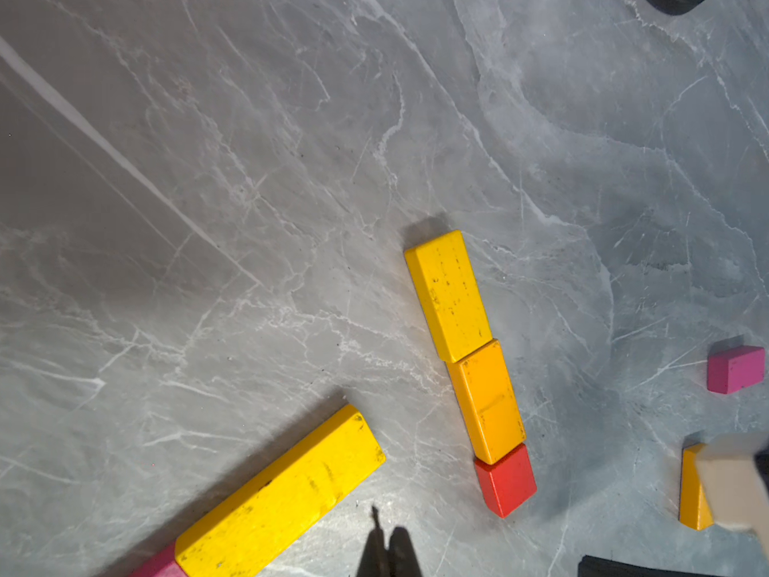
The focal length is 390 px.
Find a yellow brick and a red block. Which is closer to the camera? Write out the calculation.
Yellow brick: pixel (229, 545), depth ≈ 16.1 cm
Red block: pixel (508, 483), depth ≈ 22.6 cm
Compare the depths: 16.1 < 22.6
Closer: yellow brick
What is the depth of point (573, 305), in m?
0.26
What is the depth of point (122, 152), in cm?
14.7
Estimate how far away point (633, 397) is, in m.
0.29
